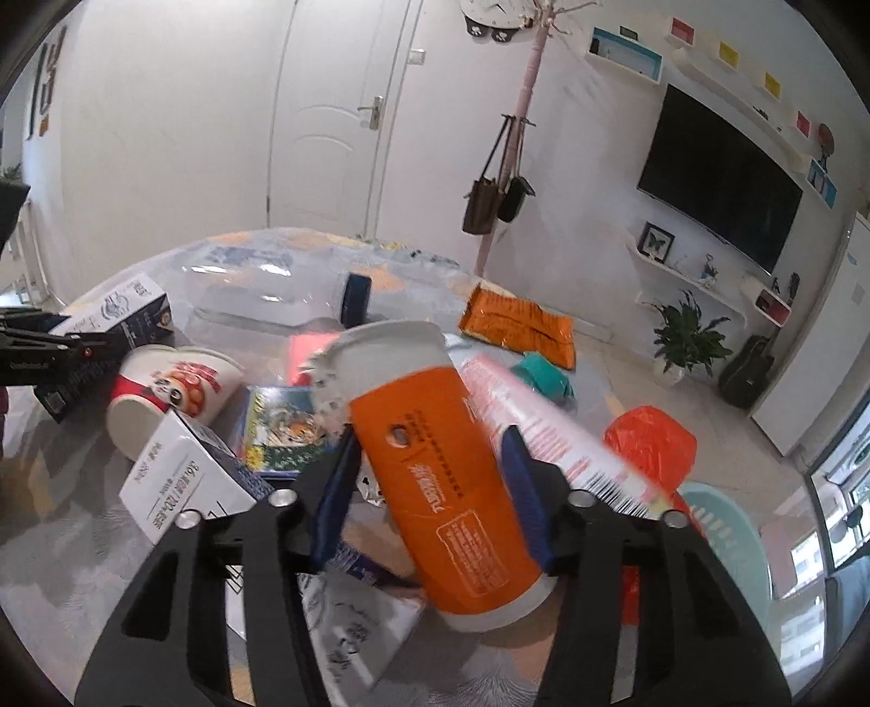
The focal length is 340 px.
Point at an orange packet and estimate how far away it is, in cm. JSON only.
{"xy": [517, 325], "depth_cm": 29.1}
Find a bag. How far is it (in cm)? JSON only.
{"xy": [484, 197], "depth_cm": 125.5}
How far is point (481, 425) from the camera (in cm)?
11.6
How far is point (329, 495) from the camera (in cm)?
7.8
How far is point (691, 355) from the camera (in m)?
1.348
